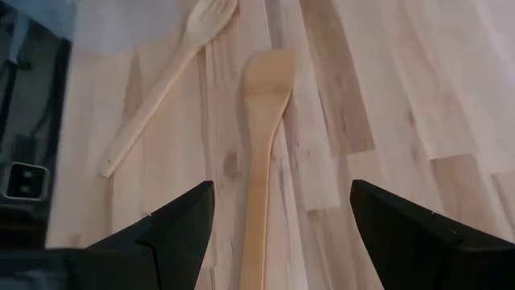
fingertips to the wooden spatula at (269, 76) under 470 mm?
yes
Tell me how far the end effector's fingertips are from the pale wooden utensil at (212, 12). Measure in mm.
333 mm
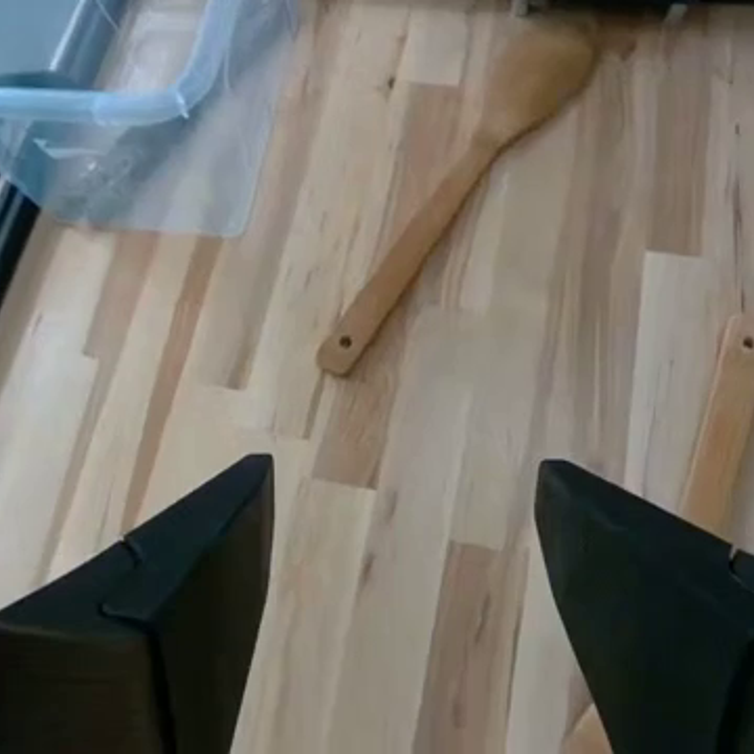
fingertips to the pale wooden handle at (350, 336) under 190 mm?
no
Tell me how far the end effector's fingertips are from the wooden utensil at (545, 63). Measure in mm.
442 mm
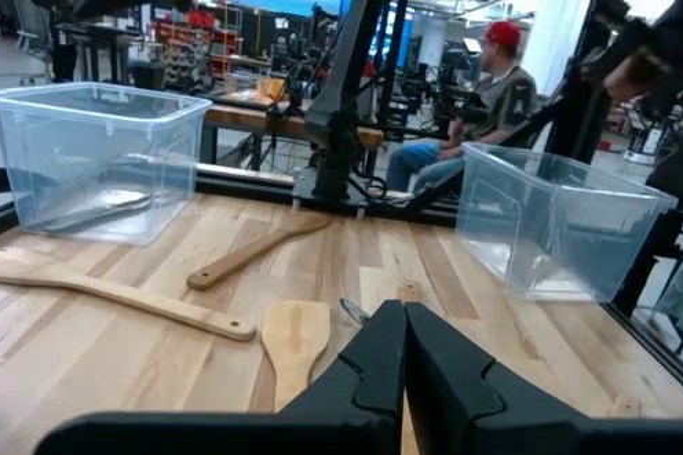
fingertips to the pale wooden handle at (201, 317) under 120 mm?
no
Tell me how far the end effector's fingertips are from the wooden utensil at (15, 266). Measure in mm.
418 mm
